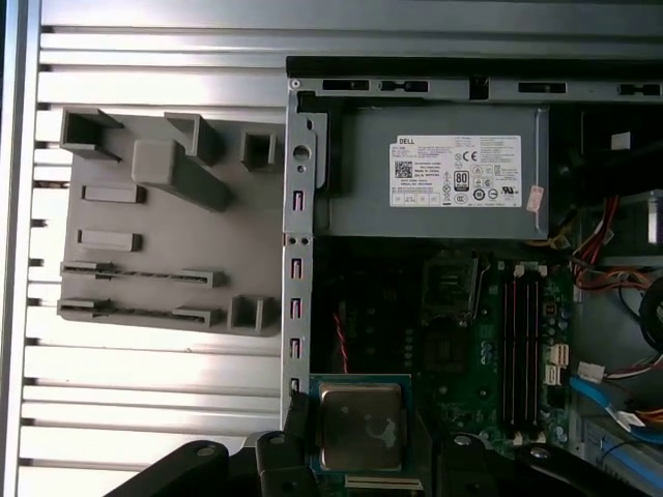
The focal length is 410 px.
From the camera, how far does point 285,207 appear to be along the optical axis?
229 millimetres

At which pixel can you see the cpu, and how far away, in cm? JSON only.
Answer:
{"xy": [359, 426], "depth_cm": 14.9}

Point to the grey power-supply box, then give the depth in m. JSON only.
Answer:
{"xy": [434, 171], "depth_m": 0.242}

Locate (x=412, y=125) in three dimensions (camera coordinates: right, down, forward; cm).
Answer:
(4.8, -7.6, 24.2)

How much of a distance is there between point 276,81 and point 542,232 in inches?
11.48

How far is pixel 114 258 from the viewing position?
39.7 centimetres

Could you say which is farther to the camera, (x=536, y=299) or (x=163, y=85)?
(x=163, y=85)

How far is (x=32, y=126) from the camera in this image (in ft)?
1.350

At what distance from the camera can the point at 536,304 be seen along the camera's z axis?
0.372 metres

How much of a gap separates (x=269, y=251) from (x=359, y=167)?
0.179m

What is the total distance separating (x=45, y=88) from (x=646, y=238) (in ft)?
1.995

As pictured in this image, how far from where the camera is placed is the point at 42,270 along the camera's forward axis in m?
0.410

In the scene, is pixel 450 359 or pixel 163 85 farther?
pixel 163 85

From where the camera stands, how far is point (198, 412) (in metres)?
0.402

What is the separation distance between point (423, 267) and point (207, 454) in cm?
28.8

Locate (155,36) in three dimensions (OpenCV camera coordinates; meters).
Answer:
(-0.178, -0.220, 0.411)

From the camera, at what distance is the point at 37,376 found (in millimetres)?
408

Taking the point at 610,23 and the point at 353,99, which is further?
the point at 610,23

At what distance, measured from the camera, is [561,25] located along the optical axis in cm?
40.1
